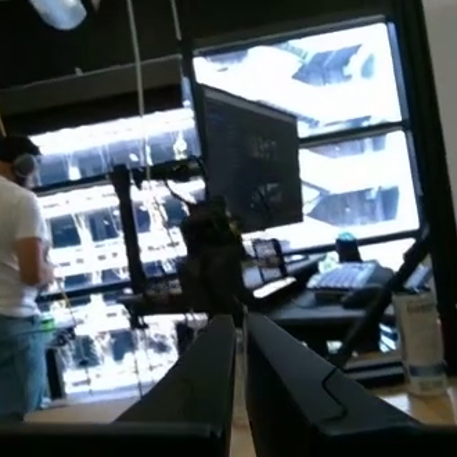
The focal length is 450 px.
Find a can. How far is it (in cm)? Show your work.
Position in the image: (423, 352)
Edges: (414, 292), (427, 395)
Size in the image = √((427 − 414)² + (395 − 292)²) = 104 px
Physical size ≈ 15.0 cm
Depth = focal length × physical size ÷ size in the image = 450 × 15.0 ÷ 104 = 64.9 cm
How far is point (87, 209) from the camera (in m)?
3.281
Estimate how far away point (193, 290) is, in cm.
54.9
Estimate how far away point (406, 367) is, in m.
0.664
